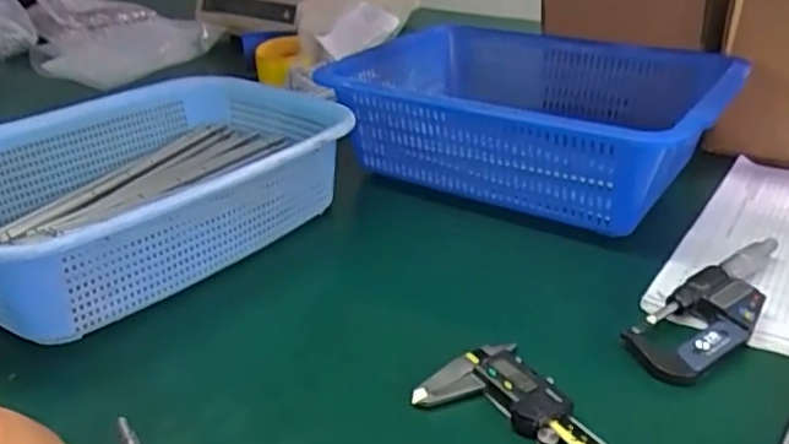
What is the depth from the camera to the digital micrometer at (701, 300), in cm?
48.4
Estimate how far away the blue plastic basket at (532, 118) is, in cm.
69.1
